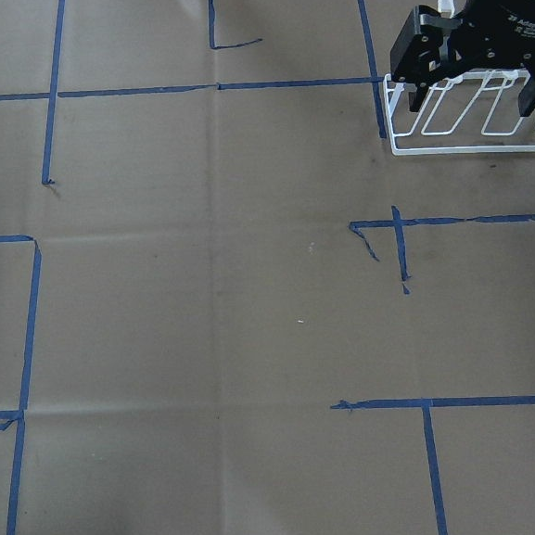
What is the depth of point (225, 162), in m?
0.928
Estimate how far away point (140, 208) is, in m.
0.905
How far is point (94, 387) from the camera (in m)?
0.804
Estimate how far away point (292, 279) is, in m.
0.849
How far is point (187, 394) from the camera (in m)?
0.796
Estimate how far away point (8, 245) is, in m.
0.897
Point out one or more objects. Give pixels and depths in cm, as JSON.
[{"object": "white wire cup rack", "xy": [473, 113], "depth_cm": 93.7}]
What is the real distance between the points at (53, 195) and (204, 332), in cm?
29.7
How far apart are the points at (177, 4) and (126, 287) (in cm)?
49.0
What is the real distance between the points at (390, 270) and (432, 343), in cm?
10.6
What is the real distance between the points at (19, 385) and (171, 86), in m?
0.487
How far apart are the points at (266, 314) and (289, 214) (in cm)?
14.8
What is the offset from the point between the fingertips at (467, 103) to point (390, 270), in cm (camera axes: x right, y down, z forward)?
1.8, 15.7, 28.8
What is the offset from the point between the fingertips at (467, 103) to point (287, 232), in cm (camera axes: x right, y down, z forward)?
-11.3, 10.7, 31.5
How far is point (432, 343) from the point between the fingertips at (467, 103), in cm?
35.4
